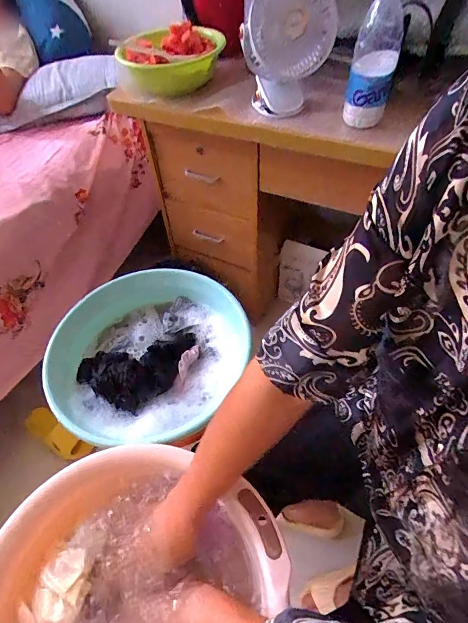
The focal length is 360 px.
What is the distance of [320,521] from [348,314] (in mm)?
733

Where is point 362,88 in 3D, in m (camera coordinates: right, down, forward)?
(0.222, -0.385, 0.651)

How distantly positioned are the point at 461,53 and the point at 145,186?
0.946 m

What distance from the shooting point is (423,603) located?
15.93 inches

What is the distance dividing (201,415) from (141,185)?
0.980 metres

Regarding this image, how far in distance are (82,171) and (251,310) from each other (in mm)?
691

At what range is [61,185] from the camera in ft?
3.365

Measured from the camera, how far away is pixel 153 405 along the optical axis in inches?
23.11

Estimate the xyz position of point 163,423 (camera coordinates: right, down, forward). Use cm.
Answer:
(-11.1, 17.7, 55.6)

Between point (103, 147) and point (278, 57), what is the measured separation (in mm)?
642

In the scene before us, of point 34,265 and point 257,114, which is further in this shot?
point 34,265

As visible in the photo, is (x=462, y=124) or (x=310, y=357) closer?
(x=462, y=124)

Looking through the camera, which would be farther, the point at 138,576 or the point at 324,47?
the point at 324,47

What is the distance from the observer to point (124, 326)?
724mm

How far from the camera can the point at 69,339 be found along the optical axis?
0.676m

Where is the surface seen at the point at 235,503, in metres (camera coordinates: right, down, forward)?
(0.001, 0.253, 0.463)

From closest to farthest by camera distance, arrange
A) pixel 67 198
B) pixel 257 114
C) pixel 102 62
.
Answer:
1. pixel 257 114
2. pixel 67 198
3. pixel 102 62

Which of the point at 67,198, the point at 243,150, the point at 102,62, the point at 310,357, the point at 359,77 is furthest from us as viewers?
the point at 102,62

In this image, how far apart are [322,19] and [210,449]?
2.526ft

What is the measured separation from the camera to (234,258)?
3.871 ft

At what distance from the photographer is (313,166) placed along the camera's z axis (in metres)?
0.786

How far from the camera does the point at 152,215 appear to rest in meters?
1.400

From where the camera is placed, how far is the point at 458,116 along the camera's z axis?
0.232 metres
